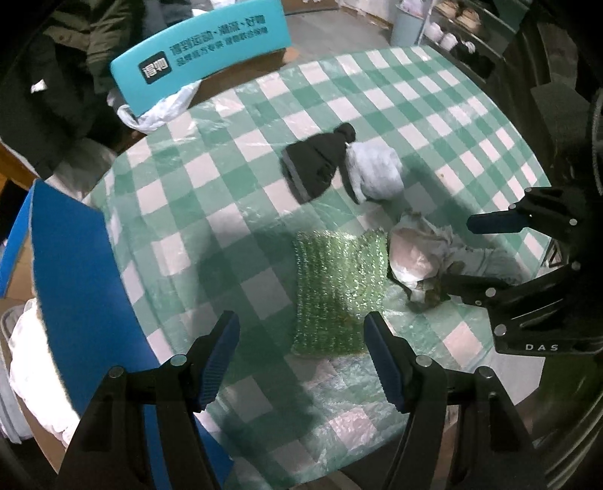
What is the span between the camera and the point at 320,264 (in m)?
0.19

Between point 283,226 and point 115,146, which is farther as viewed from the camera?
point 115,146

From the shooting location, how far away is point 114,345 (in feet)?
0.45

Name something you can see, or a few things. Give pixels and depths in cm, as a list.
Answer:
- black cloth (317, 161): 17.6 cm
- round table (234, 158): 21.3 cm
- sparkly green knitted cloth (339, 290): 17.9 cm
- rolled pale blue cloth (374, 172): 17.6 cm

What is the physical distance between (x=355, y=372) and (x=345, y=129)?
8.47 inches

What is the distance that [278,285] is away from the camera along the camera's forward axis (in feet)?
0.62

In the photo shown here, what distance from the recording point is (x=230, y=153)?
214 mm

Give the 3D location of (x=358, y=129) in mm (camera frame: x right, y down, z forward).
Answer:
(67, -141, 230)

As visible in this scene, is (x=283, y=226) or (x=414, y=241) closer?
(x=414, y=241)

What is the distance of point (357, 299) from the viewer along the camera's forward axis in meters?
0.17

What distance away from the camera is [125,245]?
0.18 m

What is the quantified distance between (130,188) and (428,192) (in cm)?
32.1

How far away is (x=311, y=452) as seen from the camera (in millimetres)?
141

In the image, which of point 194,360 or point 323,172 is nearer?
point 194,360

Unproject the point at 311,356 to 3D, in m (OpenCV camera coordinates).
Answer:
(0.009, 0.081, 0.170)

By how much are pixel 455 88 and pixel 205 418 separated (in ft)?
1.79

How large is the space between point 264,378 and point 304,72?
33.8cm

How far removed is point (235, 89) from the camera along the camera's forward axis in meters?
0.21
